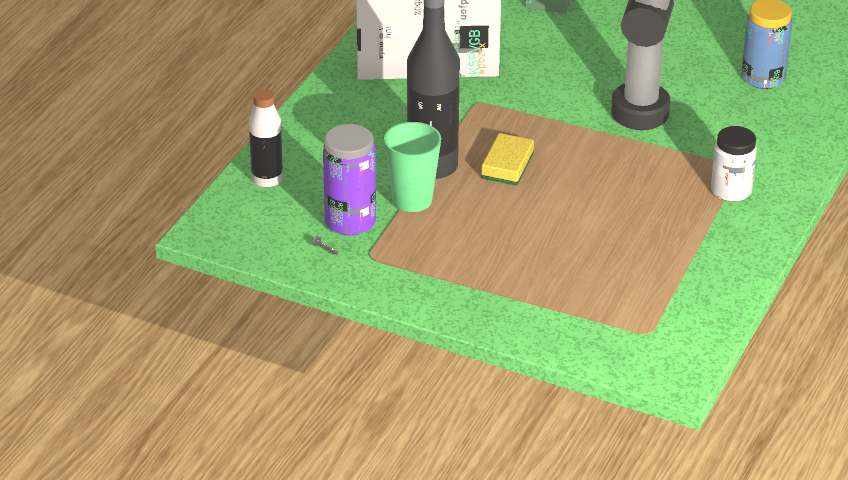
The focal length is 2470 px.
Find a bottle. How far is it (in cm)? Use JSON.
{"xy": [265, 140], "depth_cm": 357.4}
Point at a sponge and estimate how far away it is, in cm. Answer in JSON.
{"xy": [507, 159], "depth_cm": 363.6}
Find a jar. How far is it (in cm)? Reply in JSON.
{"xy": [349, 179], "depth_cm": 346.9}
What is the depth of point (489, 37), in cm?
380.5
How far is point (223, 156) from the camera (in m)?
5.211
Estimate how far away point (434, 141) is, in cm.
355.5
